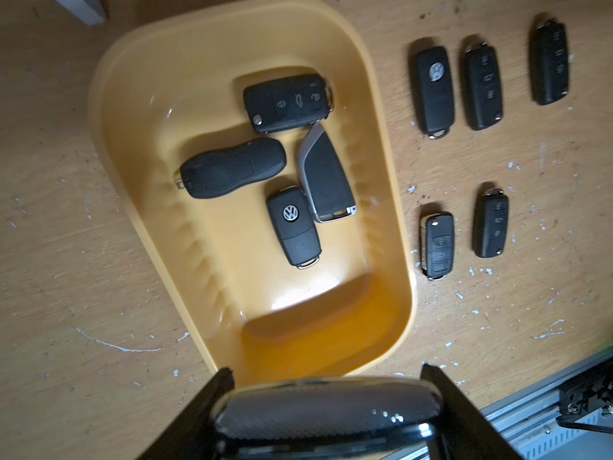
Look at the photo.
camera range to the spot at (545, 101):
9.7 in.
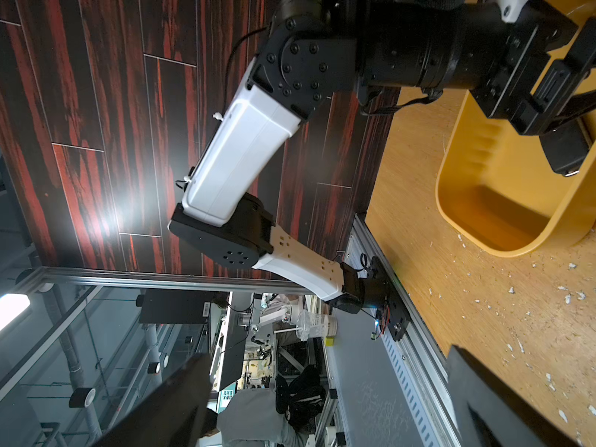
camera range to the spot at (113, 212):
30.5 in.
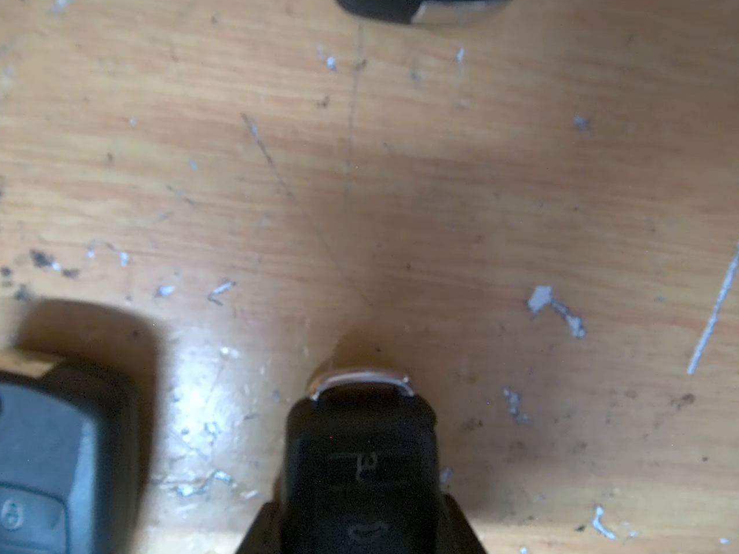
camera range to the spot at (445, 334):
3.4 in.
